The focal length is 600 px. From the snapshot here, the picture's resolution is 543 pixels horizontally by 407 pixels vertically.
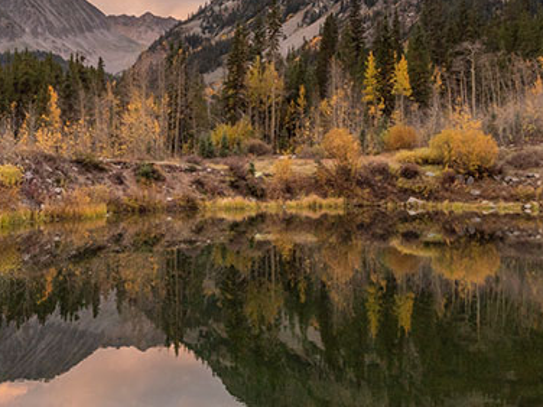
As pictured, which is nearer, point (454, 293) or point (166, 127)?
point (454, 293)

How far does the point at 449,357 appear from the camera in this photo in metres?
7.60

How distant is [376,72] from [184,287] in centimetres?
6219

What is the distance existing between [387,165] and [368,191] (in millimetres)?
3548

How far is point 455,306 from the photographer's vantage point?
10.9 metres

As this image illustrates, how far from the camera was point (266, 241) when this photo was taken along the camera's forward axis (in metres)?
21.6

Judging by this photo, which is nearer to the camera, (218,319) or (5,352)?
(5,352)

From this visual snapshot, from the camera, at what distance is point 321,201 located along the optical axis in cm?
3819

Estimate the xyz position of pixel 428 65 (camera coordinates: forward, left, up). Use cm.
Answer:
(7483, -1854, 1682)

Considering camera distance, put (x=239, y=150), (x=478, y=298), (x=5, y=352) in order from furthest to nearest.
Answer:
1. (x=239, y=150)
2. (x=478, y=298)
3. (x=5, y=352)

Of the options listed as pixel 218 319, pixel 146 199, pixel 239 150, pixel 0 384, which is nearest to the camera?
pixel 0 384

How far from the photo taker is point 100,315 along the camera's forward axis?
1007cm

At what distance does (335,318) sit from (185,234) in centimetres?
1507

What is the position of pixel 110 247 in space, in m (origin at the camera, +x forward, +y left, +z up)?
(19.10, 5.34, -1.44)

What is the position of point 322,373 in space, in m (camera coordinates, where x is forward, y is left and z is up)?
(6.95, -0.54, -1.92)

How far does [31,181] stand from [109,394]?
1010 inches

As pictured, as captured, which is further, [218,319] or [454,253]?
[454,253]

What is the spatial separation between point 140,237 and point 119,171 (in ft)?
48.7

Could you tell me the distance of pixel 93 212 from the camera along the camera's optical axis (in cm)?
2874

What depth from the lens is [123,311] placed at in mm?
10450

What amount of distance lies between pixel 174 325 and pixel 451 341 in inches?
161

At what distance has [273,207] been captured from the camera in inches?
1527

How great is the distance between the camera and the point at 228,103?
69.3m
